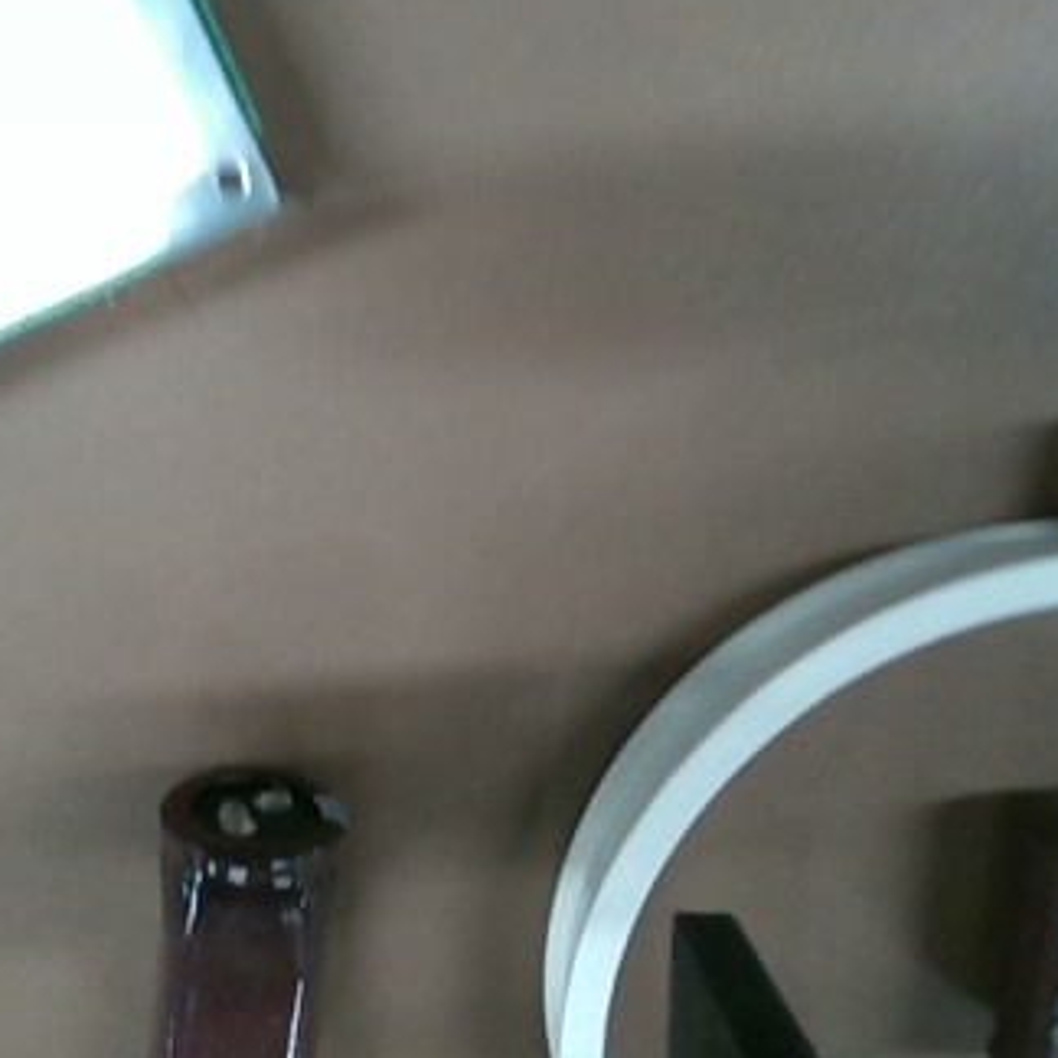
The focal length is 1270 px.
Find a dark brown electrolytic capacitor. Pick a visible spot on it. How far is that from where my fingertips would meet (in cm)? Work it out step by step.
Where the fingertips would meet: at (296, 982), depth ≈ 16.4 cm
Dark brown electrolytic capacitor: at (249, 981), depth ≈ 19.6 cm
Ahead = object depth - fingertip depth = 19.6 - 16.4 = 3.2 cm
Right of the fingertips ≈ -0.9 cm
Down from the fingertips ≈ 1.2 cm
Straight-line distance = √(ahead² + right² + down²) = √(3.2² + (-0.9)² + 1.2²) = 3.5 cm
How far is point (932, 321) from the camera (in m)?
0.197
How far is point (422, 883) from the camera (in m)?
0.221
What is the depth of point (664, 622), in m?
0.209
